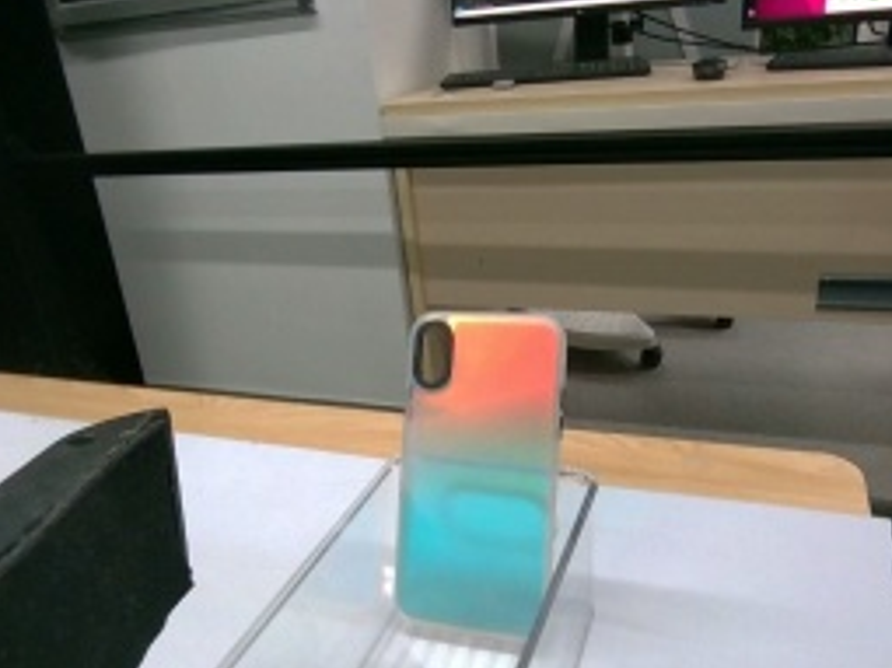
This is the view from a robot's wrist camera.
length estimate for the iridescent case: 14cm.
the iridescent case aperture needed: 7cm.
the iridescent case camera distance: 34cm.
